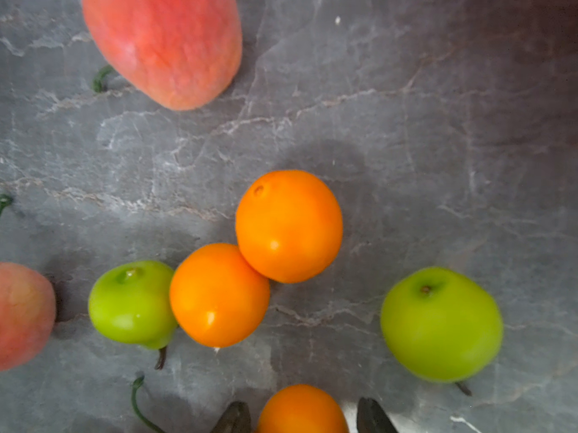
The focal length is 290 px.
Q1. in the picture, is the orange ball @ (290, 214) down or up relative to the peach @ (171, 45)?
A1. down

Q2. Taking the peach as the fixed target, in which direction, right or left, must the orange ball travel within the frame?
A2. left

